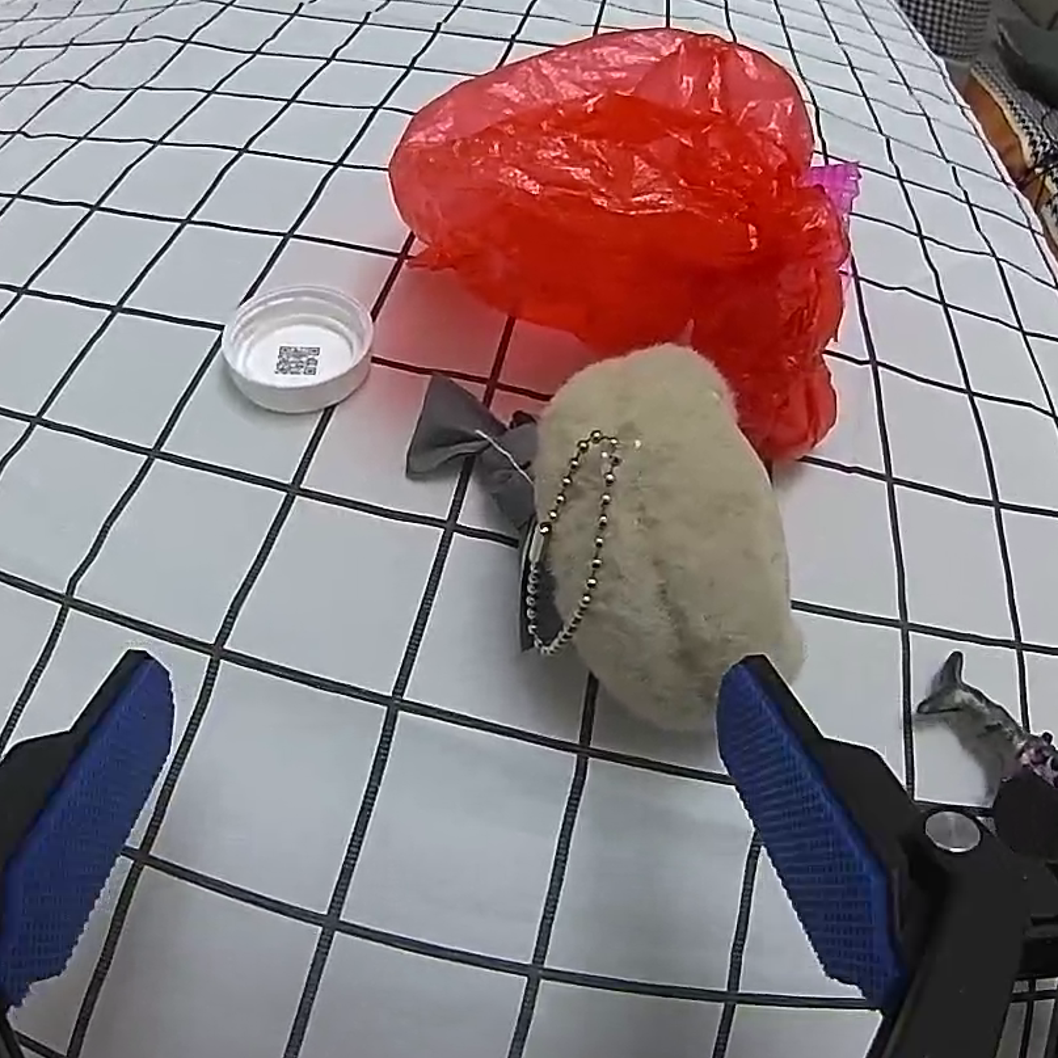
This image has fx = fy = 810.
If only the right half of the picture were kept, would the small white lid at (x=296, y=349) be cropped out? yes
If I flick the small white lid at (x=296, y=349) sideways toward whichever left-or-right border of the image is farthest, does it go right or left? right
